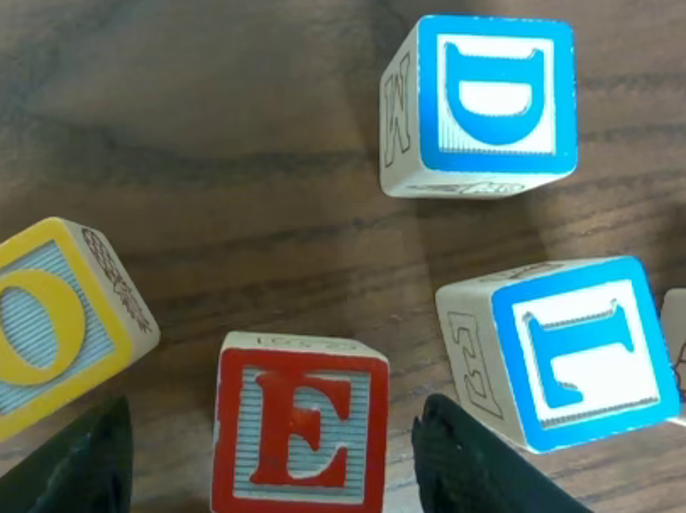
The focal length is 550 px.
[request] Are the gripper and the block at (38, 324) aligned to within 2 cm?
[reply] No.
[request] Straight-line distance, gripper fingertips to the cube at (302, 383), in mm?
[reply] 11
